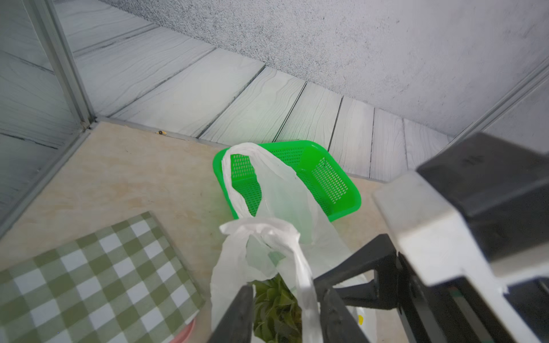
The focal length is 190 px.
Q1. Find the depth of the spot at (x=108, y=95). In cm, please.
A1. ~45.7 centimetres

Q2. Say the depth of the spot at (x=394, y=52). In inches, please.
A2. ~20.3 inches

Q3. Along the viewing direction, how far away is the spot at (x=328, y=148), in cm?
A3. ~70.9 centimetres

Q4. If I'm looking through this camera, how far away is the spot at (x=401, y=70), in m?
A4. ~0.551 metres

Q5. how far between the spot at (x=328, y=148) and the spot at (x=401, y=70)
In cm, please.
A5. ~29.6 centimetres

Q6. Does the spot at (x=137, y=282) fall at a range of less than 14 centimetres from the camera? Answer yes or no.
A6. no

